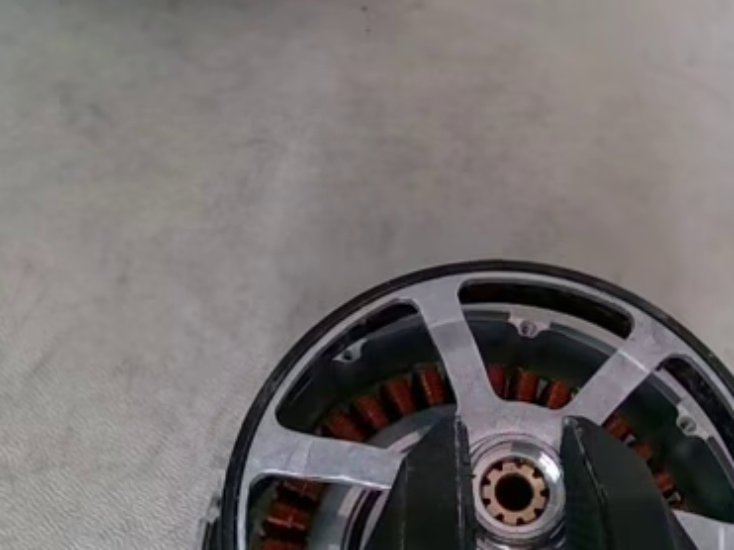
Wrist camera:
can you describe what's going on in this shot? a round, spoked metal motor part sits at the bottom right on a plain pale greyish surface, partly cut off by the frame. copper-coloured windings show through the gaps between its spokes. two dark gripper fingers reach in from the bottom edge on either side of its hub, and the rest of the surface is mostly empty.
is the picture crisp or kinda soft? a bit soft and grainy
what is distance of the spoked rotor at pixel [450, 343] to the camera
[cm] Depth: 11.4 centimetres.
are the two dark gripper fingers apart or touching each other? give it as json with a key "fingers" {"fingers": "apart"}
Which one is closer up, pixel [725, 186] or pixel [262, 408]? Should be pixel [262, 408].
